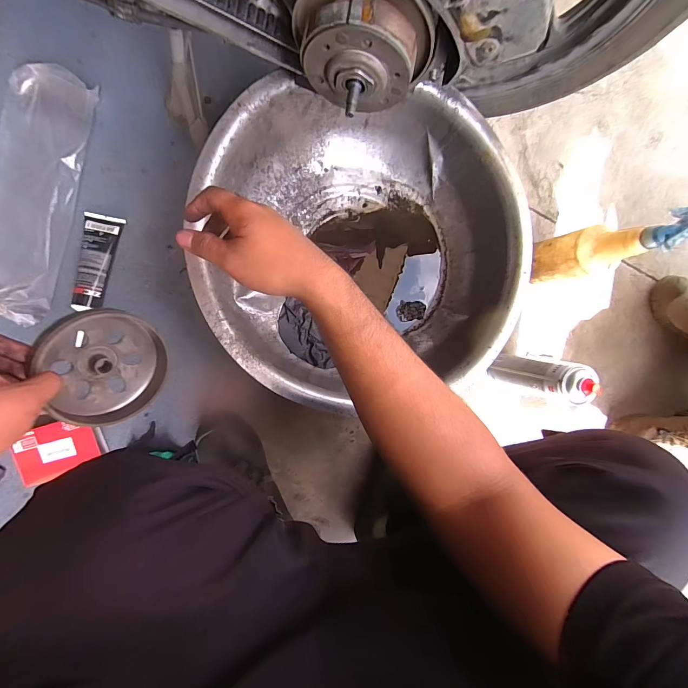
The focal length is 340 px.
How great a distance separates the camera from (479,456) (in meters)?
0.273

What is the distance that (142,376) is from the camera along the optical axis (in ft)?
1.449

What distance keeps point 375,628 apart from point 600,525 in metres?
0.212

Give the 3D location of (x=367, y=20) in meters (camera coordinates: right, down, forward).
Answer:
(0.020, -0.280, 0.291)

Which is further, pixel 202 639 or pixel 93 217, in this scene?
pixel 93 217

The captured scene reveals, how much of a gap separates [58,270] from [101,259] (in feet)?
0.207

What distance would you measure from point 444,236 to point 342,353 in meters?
0.461

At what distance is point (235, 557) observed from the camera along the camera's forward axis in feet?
0.787

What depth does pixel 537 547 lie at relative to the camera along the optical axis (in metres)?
0.225

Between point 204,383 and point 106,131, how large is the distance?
44.8 cm

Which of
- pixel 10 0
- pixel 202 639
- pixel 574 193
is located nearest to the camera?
pixel 202 639

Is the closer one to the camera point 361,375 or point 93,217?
point 361,375

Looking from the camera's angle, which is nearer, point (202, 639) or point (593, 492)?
point (202, 639)

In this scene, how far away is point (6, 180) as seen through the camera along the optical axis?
1.693ft

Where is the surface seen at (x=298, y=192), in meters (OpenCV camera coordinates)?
(-0.080, -0.268, 0.594)

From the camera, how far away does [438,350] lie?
1.988 feet

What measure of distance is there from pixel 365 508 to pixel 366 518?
0.070 ft

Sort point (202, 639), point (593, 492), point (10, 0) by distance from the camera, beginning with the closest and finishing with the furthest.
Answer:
point (202, 639)
point (593, 492)
point (10, 0)

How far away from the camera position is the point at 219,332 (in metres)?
0.438

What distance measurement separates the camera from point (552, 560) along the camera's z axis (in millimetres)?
215

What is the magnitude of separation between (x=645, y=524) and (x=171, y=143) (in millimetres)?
782

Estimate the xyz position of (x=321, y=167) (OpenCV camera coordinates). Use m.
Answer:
(-0.040, -0.313, 0.596)

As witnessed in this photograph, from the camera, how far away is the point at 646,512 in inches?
10.79
